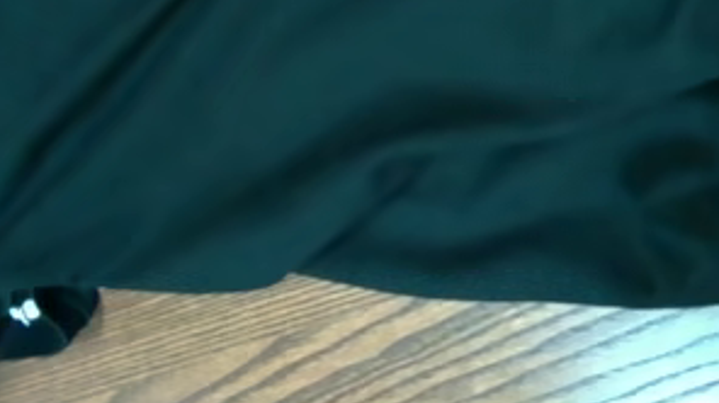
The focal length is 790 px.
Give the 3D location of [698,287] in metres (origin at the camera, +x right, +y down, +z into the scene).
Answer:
(0.116, 0.029, 0.259)

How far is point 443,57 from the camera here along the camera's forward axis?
0.28 m

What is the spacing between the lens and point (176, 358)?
1.260 feet

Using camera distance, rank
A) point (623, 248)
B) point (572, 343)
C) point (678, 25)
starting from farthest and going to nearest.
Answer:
point (572, 343) > point (623, 248) > point (678, 25)

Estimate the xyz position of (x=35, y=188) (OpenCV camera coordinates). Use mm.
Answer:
(-143, -6, 366)

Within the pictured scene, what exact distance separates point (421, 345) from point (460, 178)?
0.08m

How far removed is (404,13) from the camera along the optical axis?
278mm

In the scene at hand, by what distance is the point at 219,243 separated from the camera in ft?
1.10

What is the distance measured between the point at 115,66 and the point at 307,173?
94mm

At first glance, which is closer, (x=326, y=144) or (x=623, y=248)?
(x=623, y=248)

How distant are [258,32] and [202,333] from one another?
0.481 feet

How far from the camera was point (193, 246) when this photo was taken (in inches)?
13.48

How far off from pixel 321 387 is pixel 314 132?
0.389ft

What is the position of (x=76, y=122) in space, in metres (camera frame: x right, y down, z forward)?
(-0.119, -0.033, 0.350)

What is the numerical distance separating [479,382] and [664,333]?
78 mm

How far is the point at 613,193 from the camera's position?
0.867 ft

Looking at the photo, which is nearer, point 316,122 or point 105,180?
point 316,122

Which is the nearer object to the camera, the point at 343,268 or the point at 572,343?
the point at 572,343

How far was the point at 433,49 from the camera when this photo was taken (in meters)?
0.28

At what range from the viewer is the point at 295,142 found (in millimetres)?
311

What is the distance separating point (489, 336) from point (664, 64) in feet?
0.41

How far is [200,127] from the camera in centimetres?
32.7

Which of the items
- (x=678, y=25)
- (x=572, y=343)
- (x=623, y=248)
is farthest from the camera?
(x=572, y=343)
